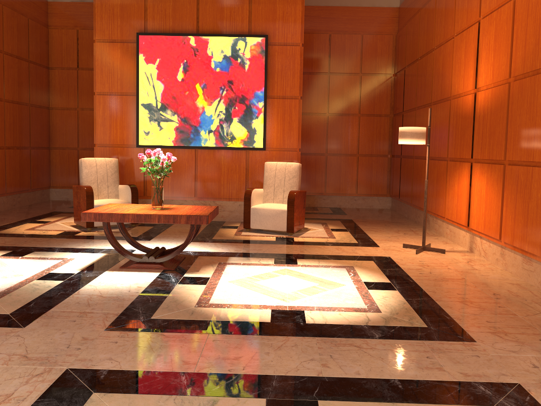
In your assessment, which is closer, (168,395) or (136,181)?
(168,395)

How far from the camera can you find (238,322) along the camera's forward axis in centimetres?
310

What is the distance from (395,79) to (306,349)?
24.5 ft

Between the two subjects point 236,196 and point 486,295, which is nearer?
point 486,295

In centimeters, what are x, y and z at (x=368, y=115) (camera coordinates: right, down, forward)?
(196, -137, 936)

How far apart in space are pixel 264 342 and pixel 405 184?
19.9 feet

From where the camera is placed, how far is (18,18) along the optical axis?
8.29 metres

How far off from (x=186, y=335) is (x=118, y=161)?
4996 millimetres

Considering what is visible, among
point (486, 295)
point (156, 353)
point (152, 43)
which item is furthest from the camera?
point (152, 43)

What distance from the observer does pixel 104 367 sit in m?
2.43

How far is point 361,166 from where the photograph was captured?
9.42 m

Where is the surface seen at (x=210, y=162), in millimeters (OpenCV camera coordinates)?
(-942, -346, 7286)

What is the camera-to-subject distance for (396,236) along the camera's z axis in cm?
639

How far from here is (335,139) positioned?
370 inches

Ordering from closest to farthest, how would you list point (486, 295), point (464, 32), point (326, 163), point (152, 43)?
1. point (486, 295)
2. point (464, 32)
3. point (152, 43)
4. point (326, 163)

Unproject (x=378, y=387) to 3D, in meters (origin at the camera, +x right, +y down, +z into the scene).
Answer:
(0.53, 0.99, 2.28)

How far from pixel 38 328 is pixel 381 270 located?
2985 millimetres

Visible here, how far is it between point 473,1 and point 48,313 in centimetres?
544

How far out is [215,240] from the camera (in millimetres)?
5809

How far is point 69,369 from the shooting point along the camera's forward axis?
2390mm

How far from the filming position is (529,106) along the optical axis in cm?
419

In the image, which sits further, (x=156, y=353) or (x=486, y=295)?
(x=486, y=295)

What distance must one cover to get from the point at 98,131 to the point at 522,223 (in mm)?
5942
